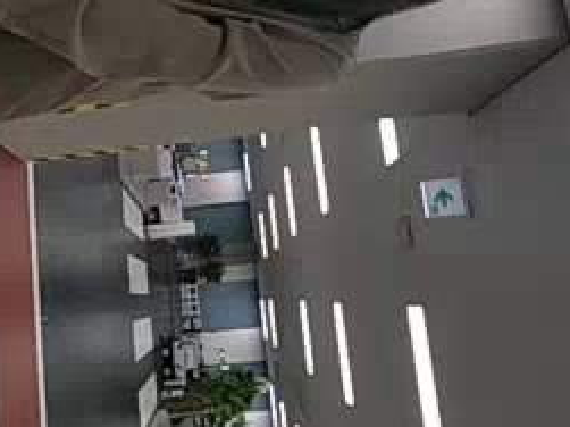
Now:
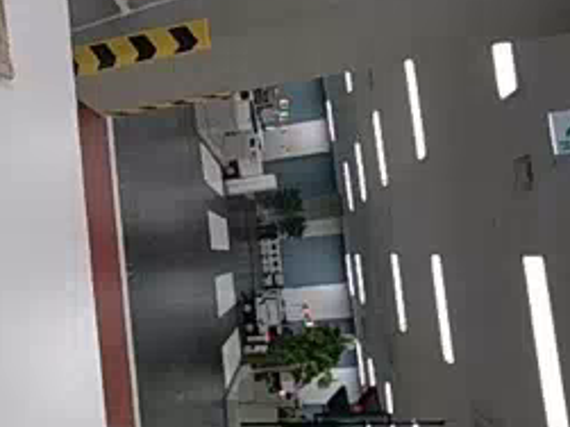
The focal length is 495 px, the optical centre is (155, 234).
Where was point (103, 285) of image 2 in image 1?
[16, 330]
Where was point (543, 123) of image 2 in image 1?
[417, 190]
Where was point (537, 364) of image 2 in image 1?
[421, 405]
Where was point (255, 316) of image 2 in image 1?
[172, 361]
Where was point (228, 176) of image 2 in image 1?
[149, 221]
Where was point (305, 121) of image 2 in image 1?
[224, 171]
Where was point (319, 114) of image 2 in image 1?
[236, 165]
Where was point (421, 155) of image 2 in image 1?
[324, 210]
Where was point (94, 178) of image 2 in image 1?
[11, 222]
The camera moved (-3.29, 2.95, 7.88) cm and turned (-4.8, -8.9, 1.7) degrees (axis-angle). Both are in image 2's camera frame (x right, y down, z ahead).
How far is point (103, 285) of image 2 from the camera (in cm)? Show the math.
Match in image 1: (16, 330)
Lens distortion: small
With the camera's turn undone = (16, 330) rotated by (4.8, 8.9, -1.7) degrees = (99, 288)
Shift in x = 99 - 103 = -4 px, too small to triangulate
Depth by eye: about 285.6 cm
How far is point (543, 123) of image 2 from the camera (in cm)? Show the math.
Match in image 1: (417, 190)
Lens distortion: too large to triangulate
Depth by eye: about 315.4 cm
